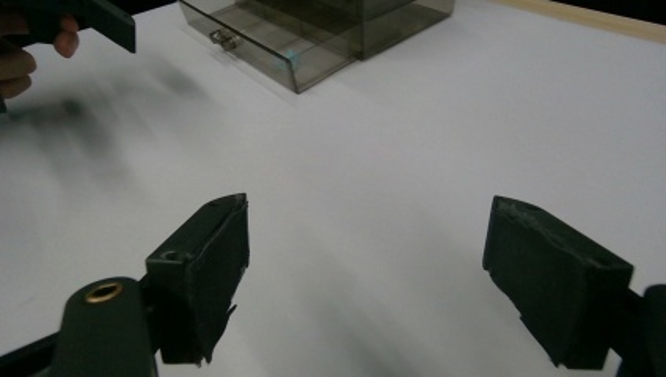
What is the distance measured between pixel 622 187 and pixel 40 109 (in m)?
0.453

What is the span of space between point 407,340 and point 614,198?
139 millimetres

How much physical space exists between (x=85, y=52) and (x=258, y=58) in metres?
0.234

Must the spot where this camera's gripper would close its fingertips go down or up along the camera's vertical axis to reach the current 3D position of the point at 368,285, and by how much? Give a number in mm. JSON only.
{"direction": "down", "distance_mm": 40}

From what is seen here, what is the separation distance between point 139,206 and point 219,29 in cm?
21.1

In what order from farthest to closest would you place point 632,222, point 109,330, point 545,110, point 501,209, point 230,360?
point 545,110
point 632,222
point 230,360
point 501,209
point 109,330

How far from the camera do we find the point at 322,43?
0.279m

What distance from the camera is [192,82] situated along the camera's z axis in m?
0.317

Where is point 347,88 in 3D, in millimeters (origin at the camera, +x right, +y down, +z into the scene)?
(13, -83, 284)

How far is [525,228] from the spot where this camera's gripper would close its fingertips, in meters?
0.049

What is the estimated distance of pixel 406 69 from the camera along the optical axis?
0.296 metres

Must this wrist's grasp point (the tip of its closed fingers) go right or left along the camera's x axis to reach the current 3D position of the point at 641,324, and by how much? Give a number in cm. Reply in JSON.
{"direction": "right", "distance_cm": 4.5}

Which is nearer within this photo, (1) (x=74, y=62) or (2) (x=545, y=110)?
(2) (x=545, y=110)

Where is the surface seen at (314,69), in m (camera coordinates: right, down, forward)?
(-0.015, -0.099, 0.287)

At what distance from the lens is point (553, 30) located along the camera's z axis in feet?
1.037

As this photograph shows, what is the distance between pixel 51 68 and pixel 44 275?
0.960 ft

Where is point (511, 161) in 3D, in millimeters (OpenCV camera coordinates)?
(110, -17, 209)

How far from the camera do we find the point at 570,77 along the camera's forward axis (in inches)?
10.33

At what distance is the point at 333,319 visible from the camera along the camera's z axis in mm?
155

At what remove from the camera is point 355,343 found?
147mm

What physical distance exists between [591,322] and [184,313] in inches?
3.09

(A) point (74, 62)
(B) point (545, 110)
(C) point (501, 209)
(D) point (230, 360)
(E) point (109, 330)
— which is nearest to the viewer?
(E) point (109, 330)

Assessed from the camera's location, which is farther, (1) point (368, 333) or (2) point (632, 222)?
(2) point (632, 222)

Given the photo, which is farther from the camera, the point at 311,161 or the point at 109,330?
the point at 311,161

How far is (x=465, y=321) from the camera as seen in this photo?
14.8 centimetres

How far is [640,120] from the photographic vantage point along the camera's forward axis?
22.2cm

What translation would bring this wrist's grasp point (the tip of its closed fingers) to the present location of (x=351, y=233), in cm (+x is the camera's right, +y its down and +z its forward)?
(0.1, 1.8, 7.4)
